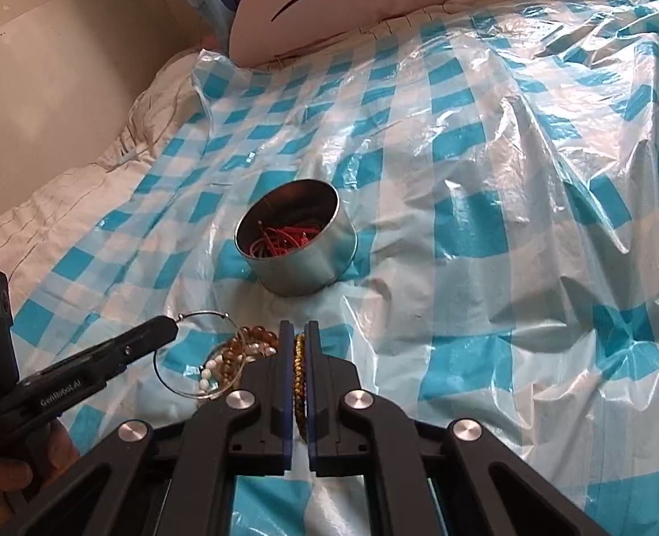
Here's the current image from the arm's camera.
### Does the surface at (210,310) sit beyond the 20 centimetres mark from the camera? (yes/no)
yes

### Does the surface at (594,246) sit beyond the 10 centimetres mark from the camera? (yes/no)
yes

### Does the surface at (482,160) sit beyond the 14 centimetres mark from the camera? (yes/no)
yes

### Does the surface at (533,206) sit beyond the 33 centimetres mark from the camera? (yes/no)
no

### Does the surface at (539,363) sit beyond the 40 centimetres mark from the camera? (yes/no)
no

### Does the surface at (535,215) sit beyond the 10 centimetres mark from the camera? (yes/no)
yes

